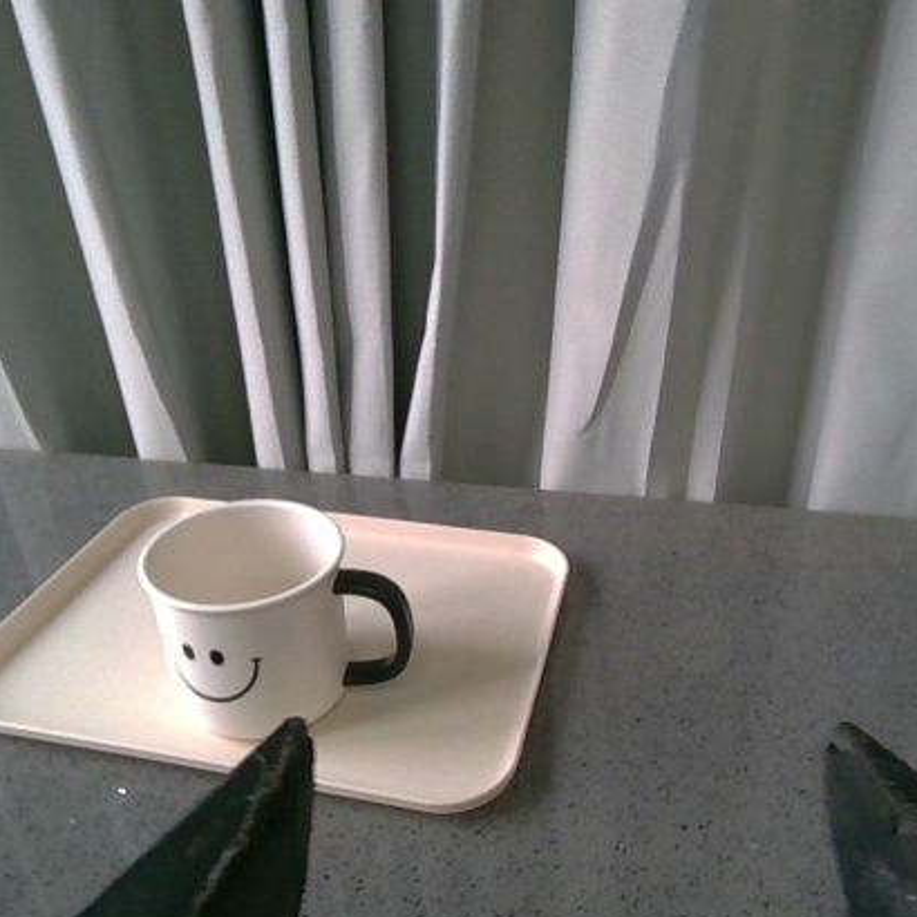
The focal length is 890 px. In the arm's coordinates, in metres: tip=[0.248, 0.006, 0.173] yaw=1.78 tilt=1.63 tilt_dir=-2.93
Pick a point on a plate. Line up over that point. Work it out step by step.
Plate: at (455, 674)
Where the gripper would land: below the image
Error right in the image ≈ -0.036 m
Error up in the image ≈ 0.313 m
Image right, in the arm's axes = (cos(yaw), sin(yaw)) = (cos(1.78), sin(1.78)) = (-0.208, 0.978)
Image up, in the arm's axes = (-sin(yaw), cos(yaw)) = (-0.978, -0.208)
Move = error right × image right + error up × image up = -0.036 × (-0.208, 0.978) + 0.313 × (-0.978, -0.208) = (-0.299, -0.100) m
Goal = tip + move = (0.248, 0.006) + (-0.299, -0.100) = (-0.051, -0.094) m
Length of the move = √((-0.299)² + (-0.100)²) = 0.315 m
Lined up to begin with (within 0.02 m)? 0.315 ≥ 0.02, so no
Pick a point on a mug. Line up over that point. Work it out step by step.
Mug: at (247, 616)
Where the gripper would land: below the image
Error right in the image ≈ -0.118 m
Error up in the image ≈ 0.245 m
Image right, in the arm's axes = (cos(yaw), sin(yaw)) = (cos(1.78), sin(1.78)) = (-0.208, 0.978)
Image up, in the arm's axes = (-sin(yaw), cos(yaw)) = (-0.978, -0.208)
Move = error right × image right + error up × image up = -0.118 × (-0.208, 0.978) + 0.245 × (-0.978, -0.208) = (-0.215, -0.166) m
Goal = tip + move = (0.248, 0.006) + (-0.215, -0.166) = (0.033, -0.160) m
Length of the move = √((-0.215)² + (-0.166)²) = 0.272 m
Lined up to begin with (within 0.02 m)? 0.272 ≥ 0.02, so no
